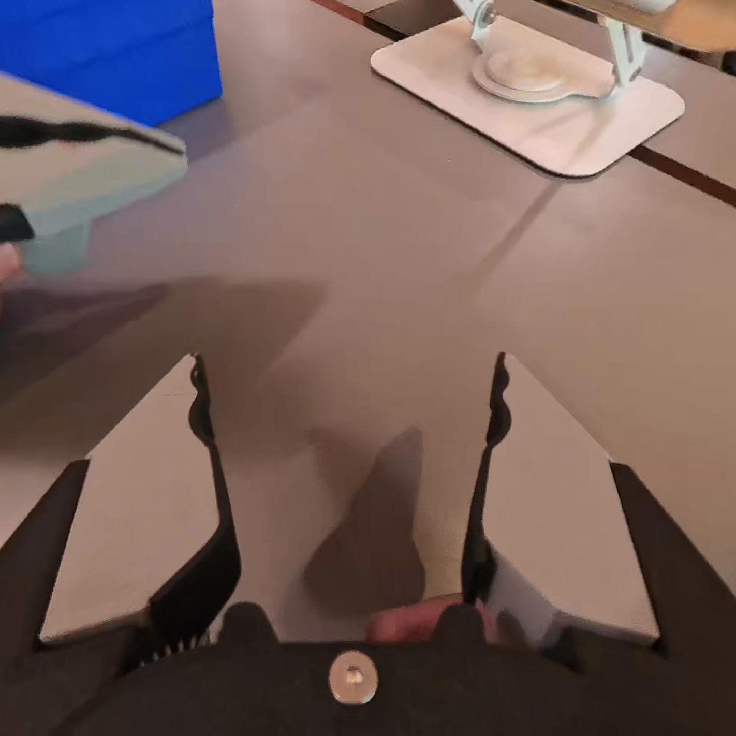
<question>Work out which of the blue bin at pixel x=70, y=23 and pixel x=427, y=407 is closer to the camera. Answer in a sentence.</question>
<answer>Comparing how far the blue bin at pixel x=70, y=23 and pixel x=427, y=407 are from the camera, the nearer is pixel x=427, y=407.</answer>
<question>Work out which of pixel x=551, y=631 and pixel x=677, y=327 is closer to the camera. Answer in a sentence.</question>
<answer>Comparing how far pixel x=551, y=631 and pixel x=677, y=327 are from the camera, the nearer is pixel x=551, y=631.</answer>
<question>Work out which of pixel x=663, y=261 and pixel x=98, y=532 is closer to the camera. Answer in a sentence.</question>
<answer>Comparing how far pixel x=663, y=261 and pixel x=98, y=532 are from the camera, the nearer is pixel x=98, y=532.</answer>
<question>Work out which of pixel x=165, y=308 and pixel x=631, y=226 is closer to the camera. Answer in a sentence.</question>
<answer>Comparing how far pixel x=165, y=308 and pixel x=631, y=226 are from the camera, the nearer is pixel x=165, y=308.</answer>
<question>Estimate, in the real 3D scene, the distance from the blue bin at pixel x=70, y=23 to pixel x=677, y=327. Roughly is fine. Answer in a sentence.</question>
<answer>The Euclidean distance from the blue bin at pixel x=70, y=23 to pixel x=677, y=327 measures 39 centimeters.</answer>
